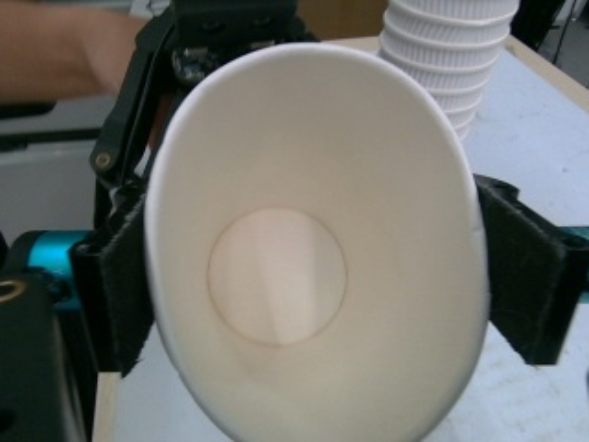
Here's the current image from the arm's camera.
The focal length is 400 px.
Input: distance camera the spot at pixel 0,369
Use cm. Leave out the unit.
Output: 4.9
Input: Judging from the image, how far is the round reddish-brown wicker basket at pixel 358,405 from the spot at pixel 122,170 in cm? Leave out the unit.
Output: No round reddish-brown wicker basket visible
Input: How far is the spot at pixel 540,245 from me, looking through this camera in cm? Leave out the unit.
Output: 7.7
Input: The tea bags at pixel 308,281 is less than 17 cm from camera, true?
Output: Not in this picture
